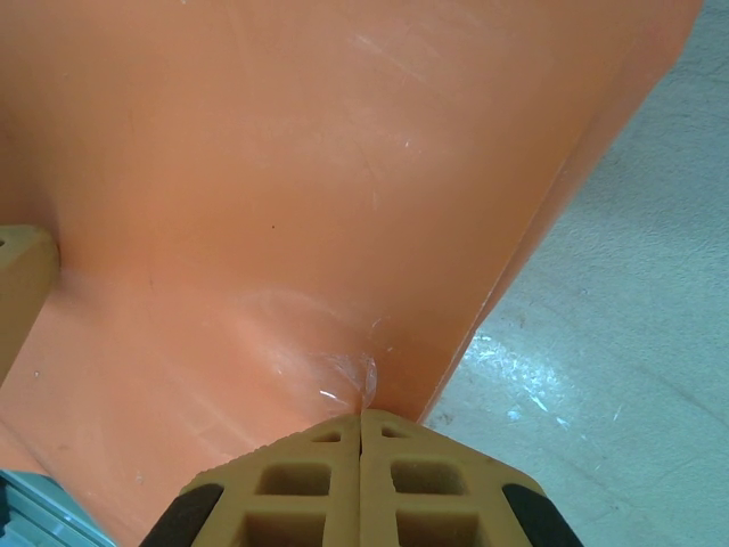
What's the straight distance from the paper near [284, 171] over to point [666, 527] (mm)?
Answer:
Roughly 170 mm.
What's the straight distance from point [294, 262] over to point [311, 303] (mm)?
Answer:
Roughly 12 mm.
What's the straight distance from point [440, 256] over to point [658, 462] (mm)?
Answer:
Roughly 108 mm.
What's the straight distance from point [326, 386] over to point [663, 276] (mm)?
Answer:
Roughly 99 mm.
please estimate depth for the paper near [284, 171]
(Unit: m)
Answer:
Roughly 0.111 m.
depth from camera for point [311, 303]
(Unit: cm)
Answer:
Roughly 11.7 cm.
